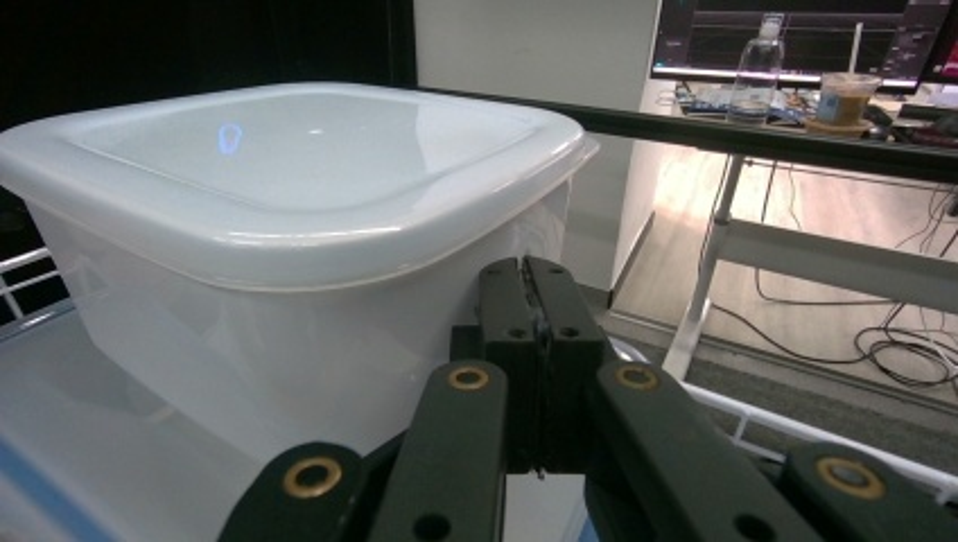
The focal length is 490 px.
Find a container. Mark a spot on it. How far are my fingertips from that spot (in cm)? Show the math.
Where the fingertips would meet: at (516, 308), depth ≈ 11.2 cm
Container: at (850, 89), depth ≈ 89.1 cm
Forward = object depth - fingertip depth = 89.1 - 11.2 = 77.9 cm
Right of the fingertips ≈ 67.6 cm
Down from the fingertips ≈ -34.4 cm
Total distance = √(forward² + right² + down²) = √(77.9² + 67.6² + (-34.4)²) = 108.7 cm
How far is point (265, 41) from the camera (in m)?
1.23
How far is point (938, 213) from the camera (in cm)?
233.0
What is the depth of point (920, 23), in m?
1.08
